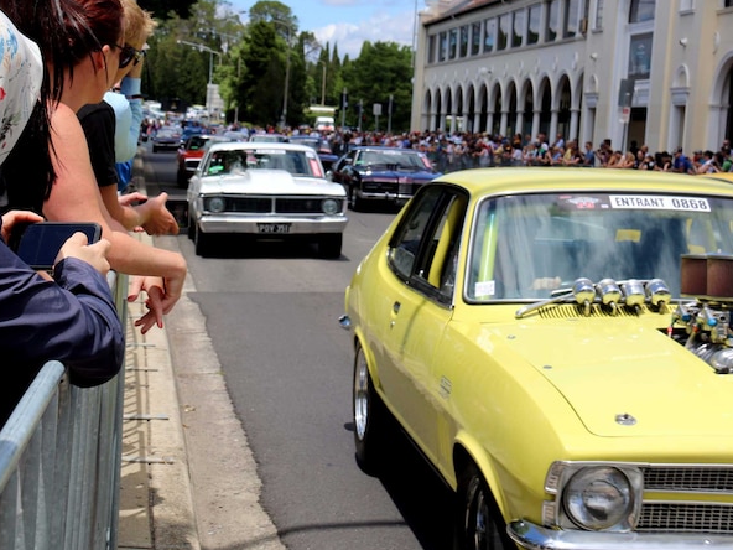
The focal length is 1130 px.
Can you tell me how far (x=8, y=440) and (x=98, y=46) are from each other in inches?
62.4

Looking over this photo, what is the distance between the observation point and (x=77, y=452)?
260cm

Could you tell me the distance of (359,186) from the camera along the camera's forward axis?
1024 inches

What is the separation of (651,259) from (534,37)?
4875cm

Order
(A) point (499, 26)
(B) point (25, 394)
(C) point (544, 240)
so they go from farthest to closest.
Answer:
(A) point (499, 26) → (C) point (544, 240) → (B) point (25, 394)

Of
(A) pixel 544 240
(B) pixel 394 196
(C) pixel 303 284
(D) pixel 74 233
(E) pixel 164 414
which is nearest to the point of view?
(D) pixel 74 233

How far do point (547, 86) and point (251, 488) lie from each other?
47.8m

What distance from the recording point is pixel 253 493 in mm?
5898

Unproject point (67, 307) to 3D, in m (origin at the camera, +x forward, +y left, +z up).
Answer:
(1.96, 0.52, -0.06)

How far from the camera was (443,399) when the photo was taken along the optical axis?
4.43 m

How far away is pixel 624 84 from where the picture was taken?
4099 cm

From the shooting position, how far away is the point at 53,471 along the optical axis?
87.9 inches

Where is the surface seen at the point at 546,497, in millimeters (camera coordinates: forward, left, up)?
(3418, -538, -664)

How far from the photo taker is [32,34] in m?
2.83

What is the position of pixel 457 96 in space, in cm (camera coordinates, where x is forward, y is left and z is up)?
(6467, -521, 1025)

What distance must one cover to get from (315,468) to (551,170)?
2.11 m

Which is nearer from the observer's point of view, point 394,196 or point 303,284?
point 303,284

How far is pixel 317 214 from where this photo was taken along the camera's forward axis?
16031mm

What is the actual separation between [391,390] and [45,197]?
289 cm

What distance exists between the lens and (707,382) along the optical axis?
3867mm

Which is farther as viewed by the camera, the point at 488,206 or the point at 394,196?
the point at 394,196

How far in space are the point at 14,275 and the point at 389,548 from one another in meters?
3.53

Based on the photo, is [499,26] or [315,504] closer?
[315,504]
